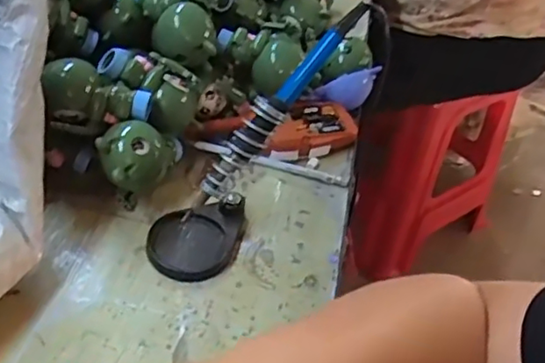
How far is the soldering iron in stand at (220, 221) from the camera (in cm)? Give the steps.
Opposite edges: (372, 4), (156, 267)
Physical size ≈ 26.1 cm
Size in pixels = sqrt((372 - 156)^2 + (267 - 4)^2) = 340 px
Focal length ≈ 620 px
Depth = focal length * physical size / size in pixels = 620 * 26.1 / 340 = 47.6 cm
